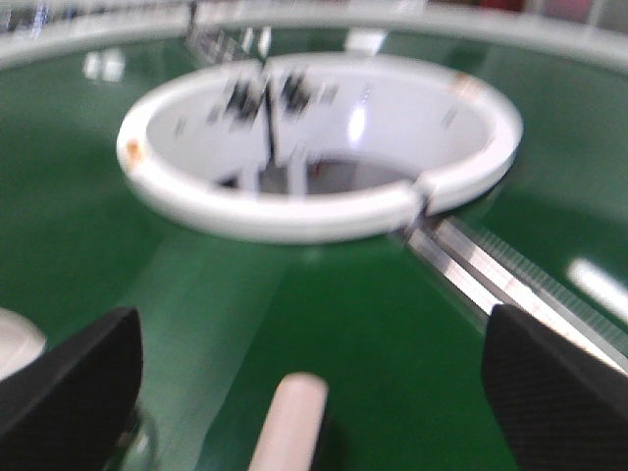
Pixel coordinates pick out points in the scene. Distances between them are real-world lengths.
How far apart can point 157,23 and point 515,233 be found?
122.9 cm

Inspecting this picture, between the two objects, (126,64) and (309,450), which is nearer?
(309,450)

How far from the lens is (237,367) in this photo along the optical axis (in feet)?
1.511

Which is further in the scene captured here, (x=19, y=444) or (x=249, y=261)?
(x=249, y=261)

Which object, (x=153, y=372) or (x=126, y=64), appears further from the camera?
(x=126, y=64)

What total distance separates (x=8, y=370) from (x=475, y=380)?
426mm

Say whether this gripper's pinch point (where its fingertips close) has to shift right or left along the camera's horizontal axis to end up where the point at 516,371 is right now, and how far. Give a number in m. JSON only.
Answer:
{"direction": "right", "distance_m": 0.043}

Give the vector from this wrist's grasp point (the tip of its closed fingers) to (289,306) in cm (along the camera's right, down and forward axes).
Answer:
(-2.6, 6.3, 40.3)

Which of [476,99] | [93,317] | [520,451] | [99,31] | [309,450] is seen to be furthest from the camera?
[99,31]

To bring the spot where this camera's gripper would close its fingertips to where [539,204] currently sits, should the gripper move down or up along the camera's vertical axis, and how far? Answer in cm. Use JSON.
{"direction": "up", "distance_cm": 5.3}

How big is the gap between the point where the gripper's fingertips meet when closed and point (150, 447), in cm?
34.3

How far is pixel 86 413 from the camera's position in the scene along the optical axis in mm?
92

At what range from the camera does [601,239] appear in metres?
0.628

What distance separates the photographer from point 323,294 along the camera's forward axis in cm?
53.8

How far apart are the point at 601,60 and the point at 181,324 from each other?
1276mm

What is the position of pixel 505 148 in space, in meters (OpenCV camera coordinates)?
(0.295, -0.111, 0.750)

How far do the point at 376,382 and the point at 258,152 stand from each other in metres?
0.722

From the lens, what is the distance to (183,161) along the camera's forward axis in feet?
3.023

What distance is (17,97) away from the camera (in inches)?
40.15

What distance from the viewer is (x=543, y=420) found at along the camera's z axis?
95mm

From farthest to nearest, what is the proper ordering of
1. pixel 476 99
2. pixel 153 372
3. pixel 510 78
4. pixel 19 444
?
pixel 510 78 → pixel 476 99 → pixel 153 372 → pixel 19 444

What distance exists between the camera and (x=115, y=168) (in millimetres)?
761

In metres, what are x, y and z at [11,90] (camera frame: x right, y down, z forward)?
(-0.652, -0.281, 1.054)

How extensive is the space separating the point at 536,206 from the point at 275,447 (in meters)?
0.522

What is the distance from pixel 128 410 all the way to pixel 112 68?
124.1cm

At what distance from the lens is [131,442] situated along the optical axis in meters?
0.401

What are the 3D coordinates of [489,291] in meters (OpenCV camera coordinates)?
(0.198, 0.081, 0.551)
